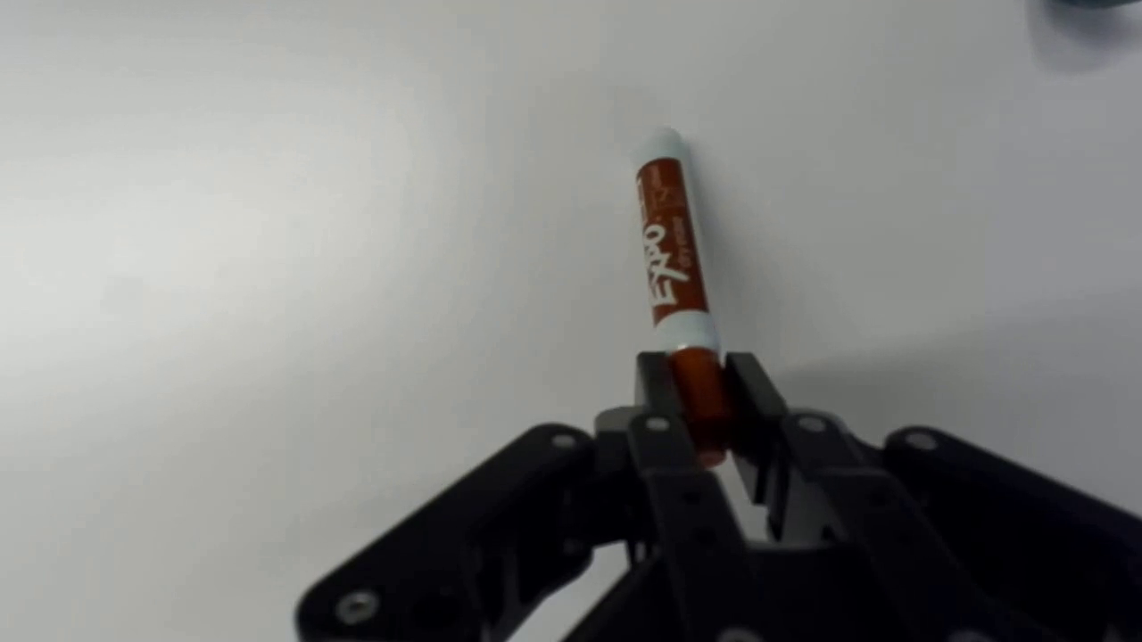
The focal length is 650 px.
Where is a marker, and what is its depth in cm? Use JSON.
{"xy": [680, 308], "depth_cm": 17.8}
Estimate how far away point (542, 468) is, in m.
0.111
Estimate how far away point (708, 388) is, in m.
0.158
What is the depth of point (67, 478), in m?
0.228
